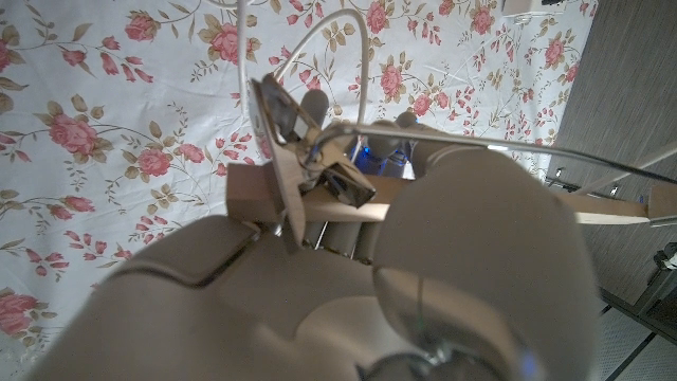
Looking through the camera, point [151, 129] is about forty-two centimetres away.
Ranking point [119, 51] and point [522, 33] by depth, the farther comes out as point [522, 33].
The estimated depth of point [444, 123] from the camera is sixty-five centimetres.
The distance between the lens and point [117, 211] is forty-five centimetres.
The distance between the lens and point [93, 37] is thirty-five centimetres.
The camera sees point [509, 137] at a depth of seventy-eight centimetres.
